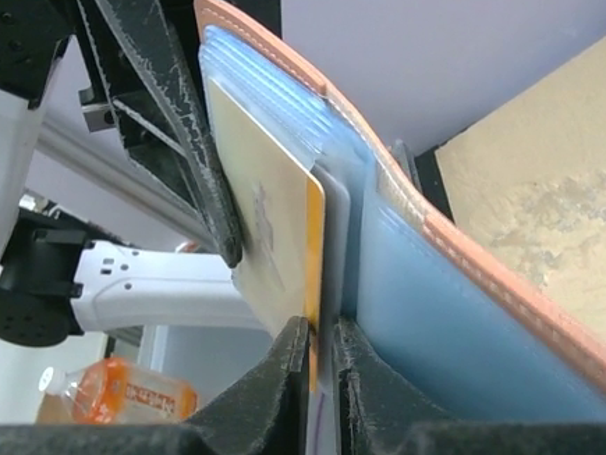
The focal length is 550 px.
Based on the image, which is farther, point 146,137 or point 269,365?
point 146,137

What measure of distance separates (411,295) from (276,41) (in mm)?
67

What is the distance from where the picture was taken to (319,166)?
11.3 centimetres

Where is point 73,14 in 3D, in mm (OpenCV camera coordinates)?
(-80, -74, 199)

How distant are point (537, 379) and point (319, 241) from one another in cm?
5.6

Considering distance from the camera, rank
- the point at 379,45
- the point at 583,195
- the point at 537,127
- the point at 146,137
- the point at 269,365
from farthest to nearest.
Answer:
the point at 379,45 → the point at 537,127 → the point at 583,195 → the point at 146,137 → the point at 269,365

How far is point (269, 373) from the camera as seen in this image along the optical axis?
9.8 cm

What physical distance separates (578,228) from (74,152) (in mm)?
583

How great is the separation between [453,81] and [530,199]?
19.4cm

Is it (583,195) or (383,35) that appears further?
(383,35)

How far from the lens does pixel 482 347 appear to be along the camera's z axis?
92 millimetres

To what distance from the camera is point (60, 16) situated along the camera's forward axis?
0.889ft

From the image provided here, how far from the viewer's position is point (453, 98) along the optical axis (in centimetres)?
67.8

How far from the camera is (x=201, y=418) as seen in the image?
7.8 centimetres

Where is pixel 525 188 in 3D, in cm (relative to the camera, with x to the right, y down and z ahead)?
(22.8, -4.0, 55.3)

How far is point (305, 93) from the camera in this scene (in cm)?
12.1

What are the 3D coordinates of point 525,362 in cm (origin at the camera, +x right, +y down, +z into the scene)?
(3.5, 2.1, 8.4)

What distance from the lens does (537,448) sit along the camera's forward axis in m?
0.032

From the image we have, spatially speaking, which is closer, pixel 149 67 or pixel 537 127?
pixel 149 67

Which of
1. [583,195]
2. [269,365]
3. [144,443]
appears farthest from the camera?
[583,195]

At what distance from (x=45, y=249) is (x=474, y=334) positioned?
0.397 m

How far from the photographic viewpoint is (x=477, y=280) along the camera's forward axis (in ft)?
0.293

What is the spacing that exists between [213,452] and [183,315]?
403 millimetres
